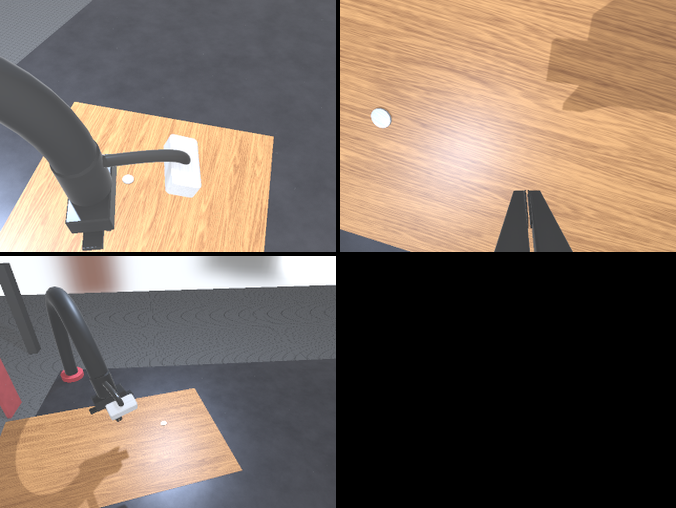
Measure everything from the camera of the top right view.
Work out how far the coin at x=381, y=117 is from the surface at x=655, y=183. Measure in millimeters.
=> Somewhere around 244 mm.
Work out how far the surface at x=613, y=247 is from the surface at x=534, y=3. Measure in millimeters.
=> Somewhere around 228 mm.
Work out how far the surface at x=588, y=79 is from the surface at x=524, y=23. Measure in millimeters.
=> Somewhere around 63 mm.
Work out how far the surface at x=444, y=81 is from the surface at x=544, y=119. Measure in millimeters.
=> Somewhere around 87 mm.
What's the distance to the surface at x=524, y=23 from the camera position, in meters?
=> 0.164 m or so.
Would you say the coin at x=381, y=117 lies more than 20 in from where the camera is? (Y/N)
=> N
